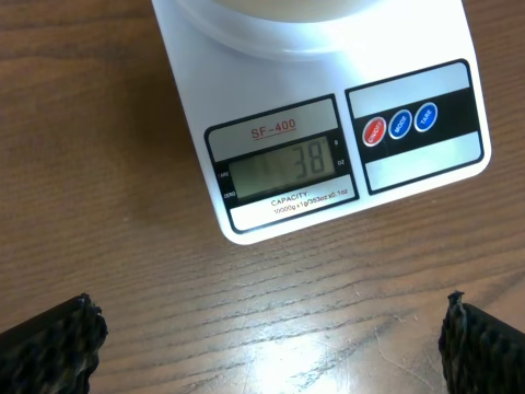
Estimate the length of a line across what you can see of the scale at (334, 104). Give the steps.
Physical span ≈ 14.8 cm
Edge pixels: (189, 125), (472, 44)
Apparent span = √((472 - 189)² + (125 - 44)²) = 294 px
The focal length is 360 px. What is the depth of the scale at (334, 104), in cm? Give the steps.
Distance from the camera = focal length · physical span / apparent span = 360 · 14.8 / 294 = 18.1 cm
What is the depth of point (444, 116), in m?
0.183
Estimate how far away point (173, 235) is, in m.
0.190
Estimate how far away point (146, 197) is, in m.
0.189
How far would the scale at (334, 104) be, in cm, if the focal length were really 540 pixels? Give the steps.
Distance from the camera = focal length · physical span / apparent span = 540 · 14.8 / 294 = 27.2 cm
